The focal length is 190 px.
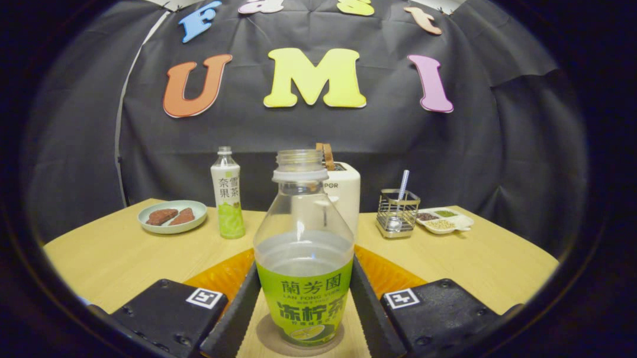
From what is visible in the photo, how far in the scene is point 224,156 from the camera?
13.51 inches

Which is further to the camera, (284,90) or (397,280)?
(284,90)

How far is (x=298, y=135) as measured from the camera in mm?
577

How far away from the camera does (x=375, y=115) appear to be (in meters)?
0.57

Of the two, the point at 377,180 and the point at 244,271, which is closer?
the point at 244,271

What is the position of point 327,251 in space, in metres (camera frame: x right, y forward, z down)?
(0.005, 0.100, 0.047)

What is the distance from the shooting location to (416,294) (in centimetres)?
6.7

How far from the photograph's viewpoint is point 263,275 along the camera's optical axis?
102 mm

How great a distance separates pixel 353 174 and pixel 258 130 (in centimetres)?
39.3

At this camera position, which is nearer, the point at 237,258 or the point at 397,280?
the point at 397,280

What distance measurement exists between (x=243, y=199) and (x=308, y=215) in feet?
1.78

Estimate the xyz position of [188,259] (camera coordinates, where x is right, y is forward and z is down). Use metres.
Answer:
(-0.233, 0.256, 0.173)

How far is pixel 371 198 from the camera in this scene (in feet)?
2.00

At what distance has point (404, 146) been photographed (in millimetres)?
589

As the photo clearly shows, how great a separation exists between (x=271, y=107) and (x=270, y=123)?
0.06m

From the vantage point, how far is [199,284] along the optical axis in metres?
0.08

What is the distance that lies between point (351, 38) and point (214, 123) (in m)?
0.65

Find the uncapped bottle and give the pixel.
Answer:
[304,252]
